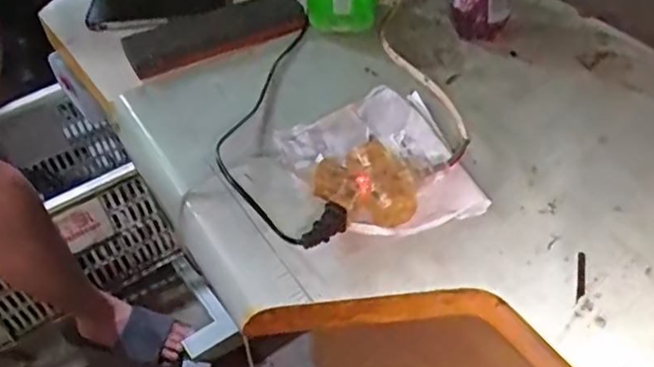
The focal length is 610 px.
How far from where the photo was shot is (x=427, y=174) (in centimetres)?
50.0

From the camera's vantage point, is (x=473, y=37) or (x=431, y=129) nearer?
(x=431, y=129)

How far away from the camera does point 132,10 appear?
30.56 inches

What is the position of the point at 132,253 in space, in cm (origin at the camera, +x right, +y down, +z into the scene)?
(-44.5, 16.0, 139.7)

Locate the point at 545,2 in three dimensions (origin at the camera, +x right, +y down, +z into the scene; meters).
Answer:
(0.268, -0.223, 0.753)

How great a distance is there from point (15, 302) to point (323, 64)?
38.02 inches

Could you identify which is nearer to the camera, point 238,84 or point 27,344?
point 238,84

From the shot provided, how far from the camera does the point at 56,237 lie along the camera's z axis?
1.24 m

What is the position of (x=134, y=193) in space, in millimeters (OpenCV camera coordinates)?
(-409, 22, 1293)

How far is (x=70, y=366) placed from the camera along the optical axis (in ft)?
4.62

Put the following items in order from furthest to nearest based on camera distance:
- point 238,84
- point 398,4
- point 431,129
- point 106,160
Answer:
point 106,160 > point 398,4 > point 238,84 > point 431,129

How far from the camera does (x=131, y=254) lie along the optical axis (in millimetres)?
1395

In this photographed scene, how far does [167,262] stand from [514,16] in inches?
40.32

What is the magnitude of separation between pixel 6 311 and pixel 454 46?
3.532 ft

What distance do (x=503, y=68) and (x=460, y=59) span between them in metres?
0.05

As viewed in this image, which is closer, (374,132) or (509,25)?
(374,132)

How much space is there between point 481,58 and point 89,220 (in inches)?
36.55

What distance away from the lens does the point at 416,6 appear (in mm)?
734

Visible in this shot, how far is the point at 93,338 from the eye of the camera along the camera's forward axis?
1407 millimetres

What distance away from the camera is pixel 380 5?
0.74 metres

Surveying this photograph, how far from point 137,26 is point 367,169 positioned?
1.267ft

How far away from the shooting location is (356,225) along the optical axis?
0.49m

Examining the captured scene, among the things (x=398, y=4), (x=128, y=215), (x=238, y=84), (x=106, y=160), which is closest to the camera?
(x=238, y=84)
